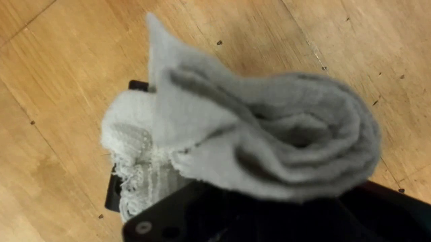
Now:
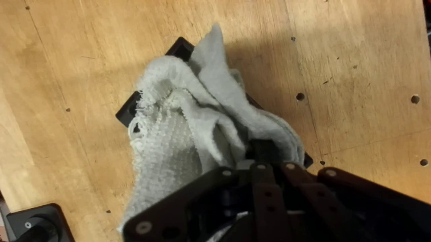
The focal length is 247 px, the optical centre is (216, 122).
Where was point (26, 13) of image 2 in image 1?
[32, 128]
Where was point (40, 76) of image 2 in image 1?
[63, 188]
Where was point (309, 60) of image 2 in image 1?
[349, 85]
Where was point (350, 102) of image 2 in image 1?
[409, 115]
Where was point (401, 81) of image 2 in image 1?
out of view
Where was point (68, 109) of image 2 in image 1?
[101, 216]
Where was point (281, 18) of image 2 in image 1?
[304, 52]
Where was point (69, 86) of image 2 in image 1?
[96, 190]
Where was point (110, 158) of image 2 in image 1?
out of view
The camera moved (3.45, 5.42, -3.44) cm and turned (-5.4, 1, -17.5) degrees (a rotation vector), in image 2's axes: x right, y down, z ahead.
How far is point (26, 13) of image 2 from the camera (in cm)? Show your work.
In image 1: (32, 128)
Lens distortion: small
Without the rotation = (32, 128) rotated by (5.4, -1, 17.5) degrees = (33, 47)
Disparity in y = 47 - 13 = 34 px
Pixels from centre = 47 - 122 = -75 px
Depth = (focal length * move down - pixels from centre * move ahead) / disparity = (247 * 5.42 - (-75) * (-3.44)) / 34 = (1338.74 - 258) / 34 = 1080.74 / 34 = 31.8 cm
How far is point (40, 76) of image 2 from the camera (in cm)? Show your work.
In image 1: (63, 188)
Lens distortion: small
Without the rotation = (63, 188) rotated by (5.4, -1, 17.5) degrees = (50, 115)
Disparity in y = 115 - 76 = 39 px
Pixels from centre = 115 - 122 = -7 px
Depth = (focal length * move down - pixels from centre * move ahead) / disparity = (247 * 5.42 - (-7) * (-3.44)) / 39 = (1338.74 - 24.08) / 39 = 1314.66 / 39 = 33.7 cm
